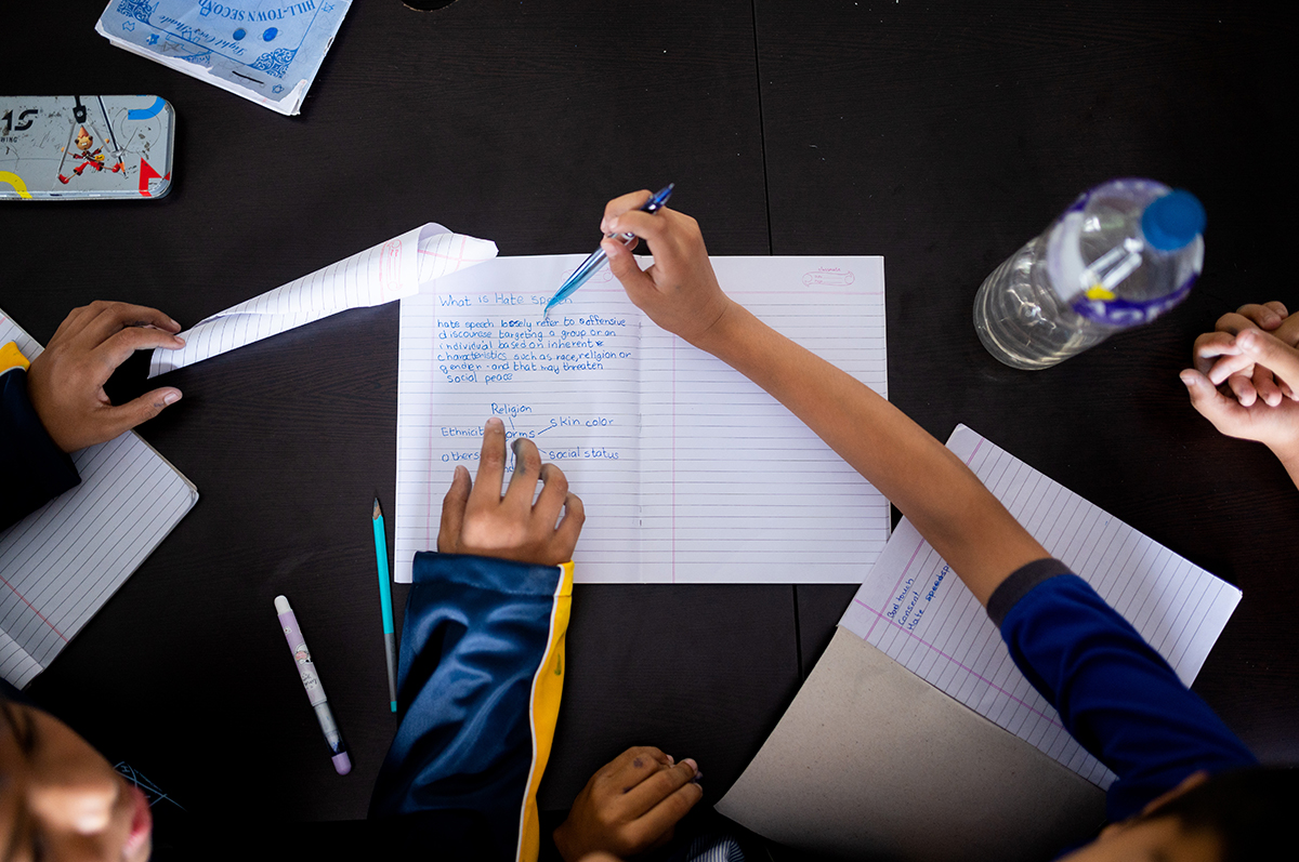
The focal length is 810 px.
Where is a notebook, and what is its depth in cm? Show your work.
Location: (643, 419)
Edge pixels: (397, 375), (884, 500)
Size in the image = √((884 - 397)² + (500 - 375)²) = 503 px
Real size ≈ 38.1 cm
Distance from the camera = focal length · real size / size in the image = 810 · 38.1 / 503 = 61.4 cm
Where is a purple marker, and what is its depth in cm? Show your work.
Location: (313, 686)
Edge pixels: (278, 596), (345, 773)
Size in the image = √((345 - 278)² + (773 - 596)²) = 189 px
Real size ≈ 13.6 cm
Distance from the camera = focal length · real size / size in the image = 810 · 13.6 / 189 = 58.3 cm
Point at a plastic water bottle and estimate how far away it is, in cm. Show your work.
Location: (1091, 273)
Edge pixels: (980, 341), (1201, 206)
Size in the image = √((1201 - 980)² + (341 - 206)²) = 259 px
Real size ≈ 17.5 cm
Distance from the camera = focal length · real size / size in the image = 810 · 17.5 / 259 = 54.7 cm
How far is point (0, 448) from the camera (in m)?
0.582
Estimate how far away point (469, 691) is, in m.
0.541
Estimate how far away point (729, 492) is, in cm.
60.8
